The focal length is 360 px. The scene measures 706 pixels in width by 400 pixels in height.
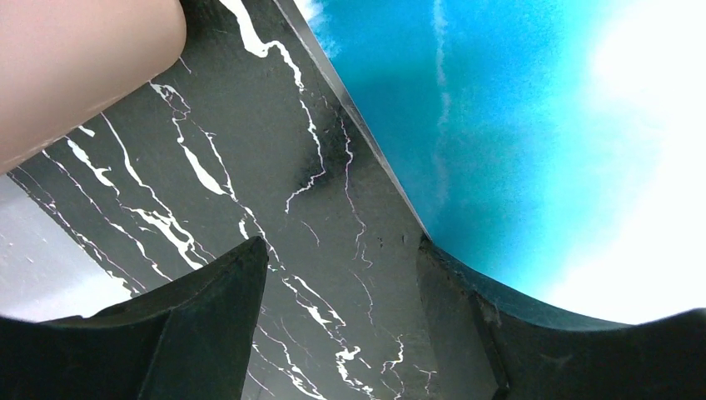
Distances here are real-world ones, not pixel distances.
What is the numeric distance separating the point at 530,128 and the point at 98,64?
0.118 metres

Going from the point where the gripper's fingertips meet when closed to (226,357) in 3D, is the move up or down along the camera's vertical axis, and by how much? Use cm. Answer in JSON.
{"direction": "down", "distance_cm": 2.5}

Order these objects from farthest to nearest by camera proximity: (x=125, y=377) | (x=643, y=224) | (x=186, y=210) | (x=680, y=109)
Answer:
(x=186, y=210) → (x=643, y=224) → (x=680, y=109) → (x=125, y=377)

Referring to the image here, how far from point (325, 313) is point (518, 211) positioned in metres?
0.121

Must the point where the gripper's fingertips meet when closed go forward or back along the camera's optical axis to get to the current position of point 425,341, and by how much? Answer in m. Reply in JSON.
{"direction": "forward", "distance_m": 0.040}

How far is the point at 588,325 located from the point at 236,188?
0.138 m

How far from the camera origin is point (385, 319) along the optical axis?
18.9cm

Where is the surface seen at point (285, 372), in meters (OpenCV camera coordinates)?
(-0.045, 0.126, 0.267)

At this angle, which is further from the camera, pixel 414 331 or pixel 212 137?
pixel 414 331

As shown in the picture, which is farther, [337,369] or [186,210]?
[337,369]

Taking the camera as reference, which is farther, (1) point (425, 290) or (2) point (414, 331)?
(2) point (414, 331)

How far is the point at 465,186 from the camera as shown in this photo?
0.411 ft

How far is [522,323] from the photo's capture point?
64mm

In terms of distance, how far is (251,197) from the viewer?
0.536 ft

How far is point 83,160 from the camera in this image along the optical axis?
18.5 centimetres

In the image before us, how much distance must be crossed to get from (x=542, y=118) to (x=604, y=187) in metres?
0.032

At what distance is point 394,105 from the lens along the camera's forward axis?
0.379 ft

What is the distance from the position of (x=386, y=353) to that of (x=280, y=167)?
0.423 ft

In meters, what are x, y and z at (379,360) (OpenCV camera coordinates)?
(0.020, 0.095, 0.216)

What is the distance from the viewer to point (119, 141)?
168 mm

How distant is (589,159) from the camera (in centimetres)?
10.7

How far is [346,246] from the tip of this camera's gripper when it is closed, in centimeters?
1.4

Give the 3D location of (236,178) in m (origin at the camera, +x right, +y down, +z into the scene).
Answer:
(-0.048, -0.011, 0.159)

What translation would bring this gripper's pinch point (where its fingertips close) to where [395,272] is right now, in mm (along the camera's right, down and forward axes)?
(25, 14, 15)

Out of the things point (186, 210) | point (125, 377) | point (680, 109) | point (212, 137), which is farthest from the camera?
point (186, 210)

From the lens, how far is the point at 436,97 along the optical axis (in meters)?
0.109

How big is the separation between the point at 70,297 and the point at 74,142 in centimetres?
13.3
